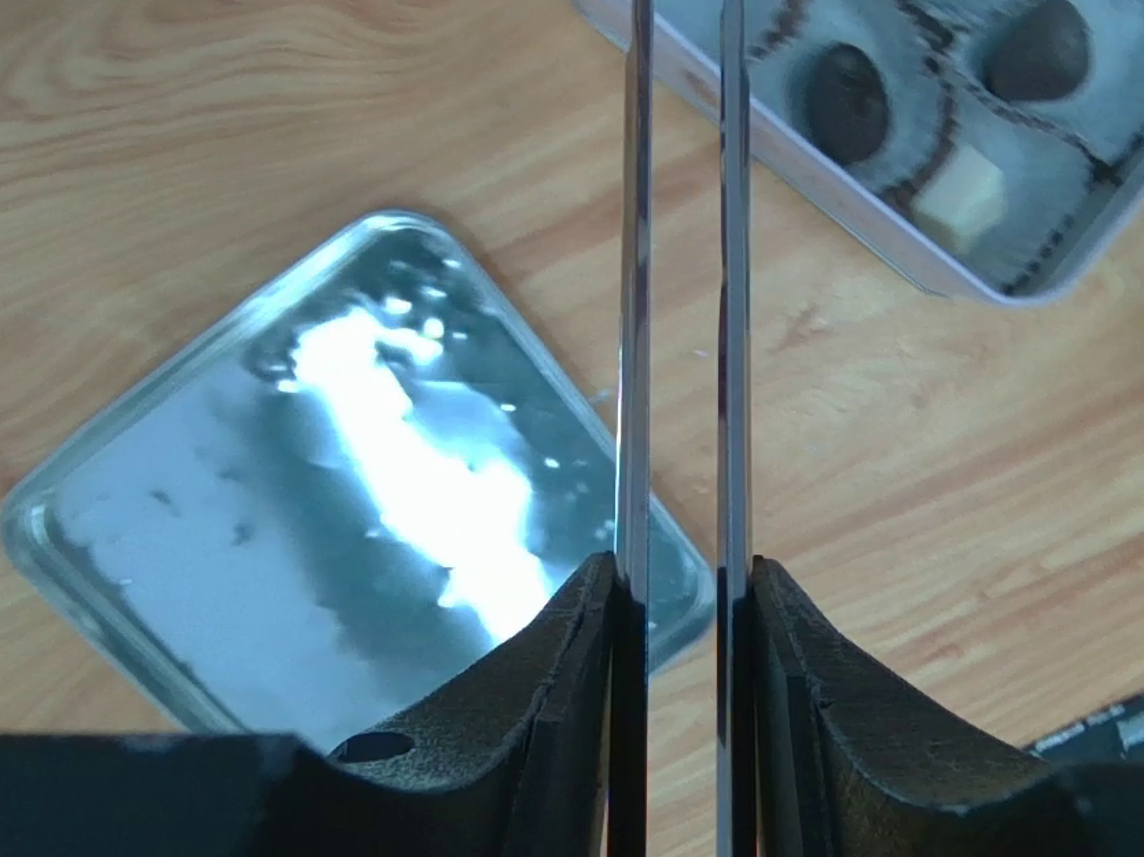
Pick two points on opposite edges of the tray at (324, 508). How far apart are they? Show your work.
True size ≈ 19.1 cm
Edge pixels: (123, 667), (537, 342)
Size in pixels = √((537 - 123)² + (667 - 342)²) = 526 px
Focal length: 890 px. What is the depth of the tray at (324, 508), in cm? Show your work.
Depth = focal length × true size / size in pixels = 890 × 19.1 / 526 = 32.3 cm
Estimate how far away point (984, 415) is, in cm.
33.4
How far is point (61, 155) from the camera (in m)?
0.276
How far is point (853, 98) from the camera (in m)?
0.280
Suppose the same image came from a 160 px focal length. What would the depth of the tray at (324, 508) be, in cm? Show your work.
Depth = focal length × true size / size in pixels = 160 × 19.1 / 526 = 5.8 cm
